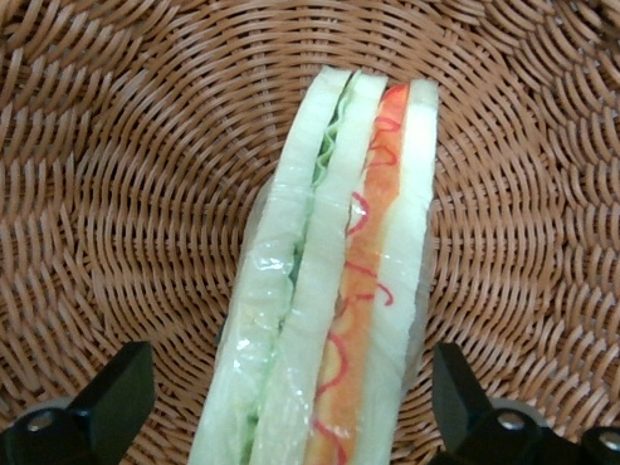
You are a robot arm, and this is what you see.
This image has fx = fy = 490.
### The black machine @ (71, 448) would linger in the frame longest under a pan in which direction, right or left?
Left

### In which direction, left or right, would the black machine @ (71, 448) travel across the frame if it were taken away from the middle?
Left

